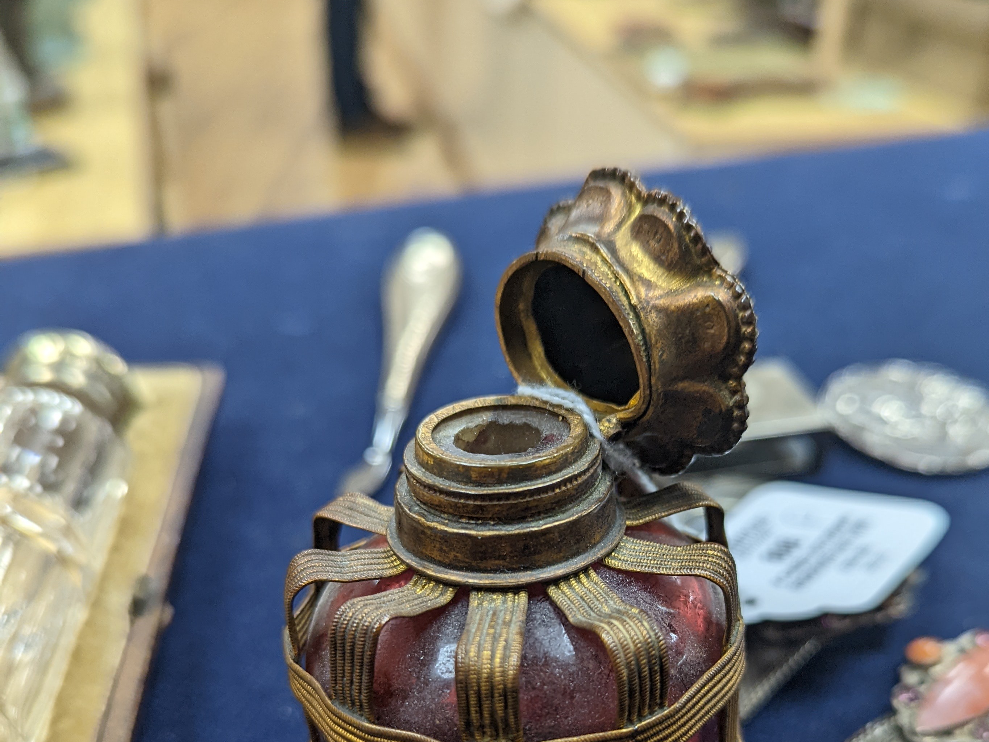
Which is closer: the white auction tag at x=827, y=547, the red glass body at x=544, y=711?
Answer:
The red glass body.
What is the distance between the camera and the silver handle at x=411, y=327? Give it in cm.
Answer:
32.1 cm.
